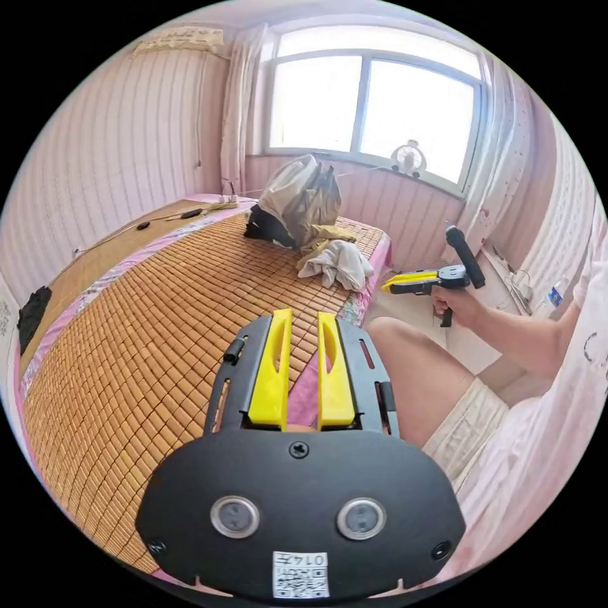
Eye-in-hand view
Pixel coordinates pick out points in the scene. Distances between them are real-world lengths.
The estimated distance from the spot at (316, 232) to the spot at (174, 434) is 73.4 centimetres.
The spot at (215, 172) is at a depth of 171.9 centimetres.
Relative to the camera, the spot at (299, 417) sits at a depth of 31.7 centimetres.
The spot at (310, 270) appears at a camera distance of 59.0 centimetres.
